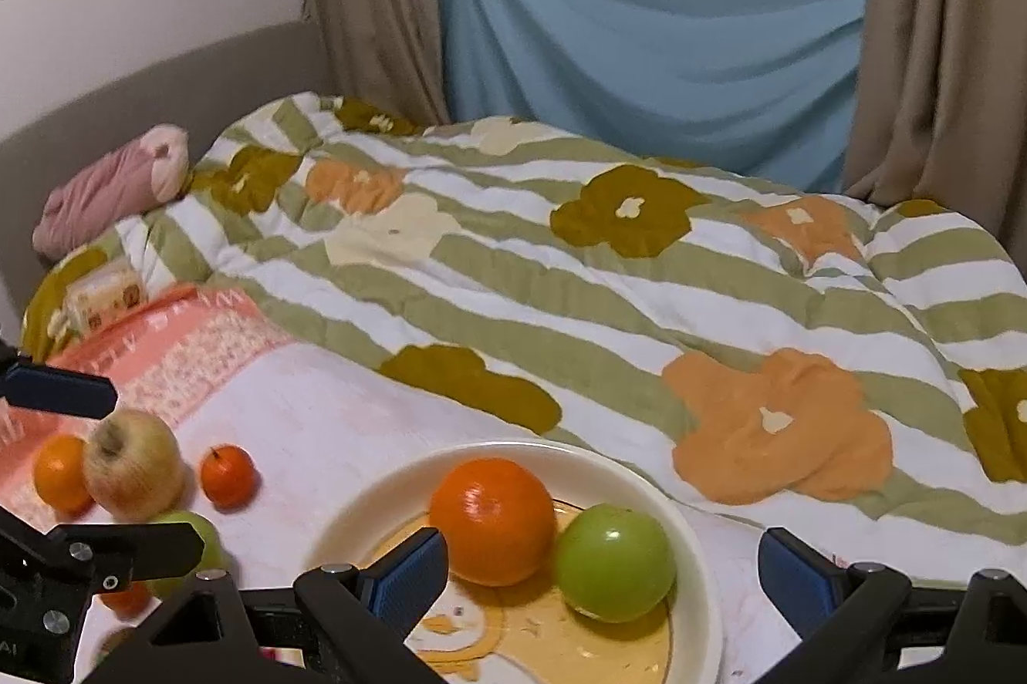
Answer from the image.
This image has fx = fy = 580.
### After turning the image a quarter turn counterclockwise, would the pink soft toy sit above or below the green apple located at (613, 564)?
Below

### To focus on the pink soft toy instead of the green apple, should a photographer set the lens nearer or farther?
Farther

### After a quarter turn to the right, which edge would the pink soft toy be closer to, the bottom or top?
Top

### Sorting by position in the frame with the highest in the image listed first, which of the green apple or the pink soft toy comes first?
The pink soft toy

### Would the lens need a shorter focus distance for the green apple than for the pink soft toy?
Yes

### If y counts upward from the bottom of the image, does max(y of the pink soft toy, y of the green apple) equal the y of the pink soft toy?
Yes

